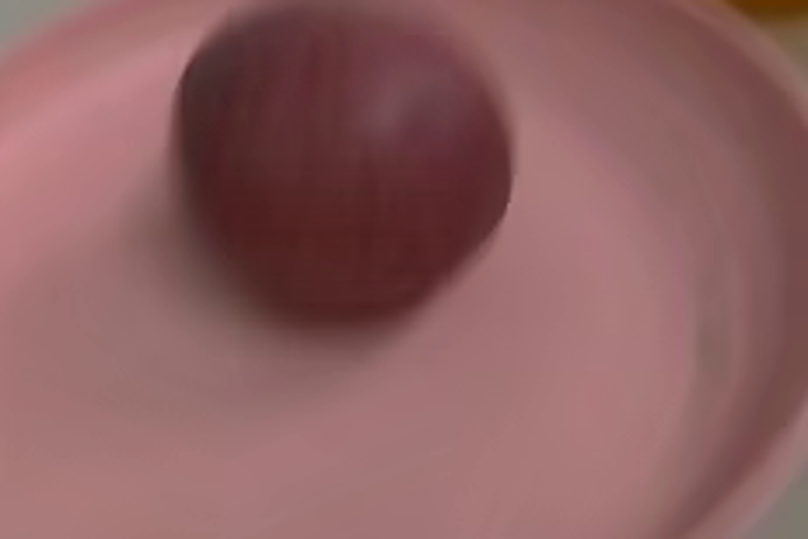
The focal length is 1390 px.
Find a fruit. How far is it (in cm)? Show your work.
Location: (341, 134)
Edge pixels: (217, 32), (452, 267)
Apparent size = √((452 - 217)² + (267 - 32)²) = 332 px
Real size ≈ 5.7 cm
Distance from the camera = focal length · real size / apparent size = 1390 · 5.7 / 332 = 23.9 cm
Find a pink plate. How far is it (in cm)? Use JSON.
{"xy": [169, 526], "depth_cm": 22.5}
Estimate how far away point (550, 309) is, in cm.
24.1
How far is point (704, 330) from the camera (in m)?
0.228
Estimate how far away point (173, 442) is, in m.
0.240
